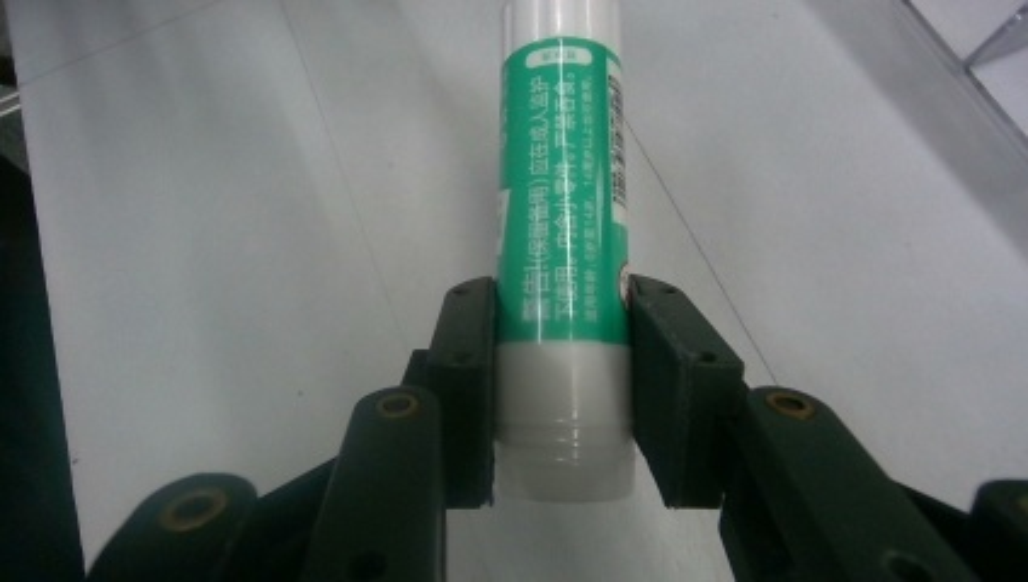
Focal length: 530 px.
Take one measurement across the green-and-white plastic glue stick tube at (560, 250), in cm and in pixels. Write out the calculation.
Actual size ≈ 2.0 cm
Endpoints: (500, 250), (626, 250)
Size in pixels = 626 − 500 = 126 px
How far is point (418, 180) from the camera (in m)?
0.17
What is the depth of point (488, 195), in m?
0.17
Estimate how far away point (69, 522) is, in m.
0.15
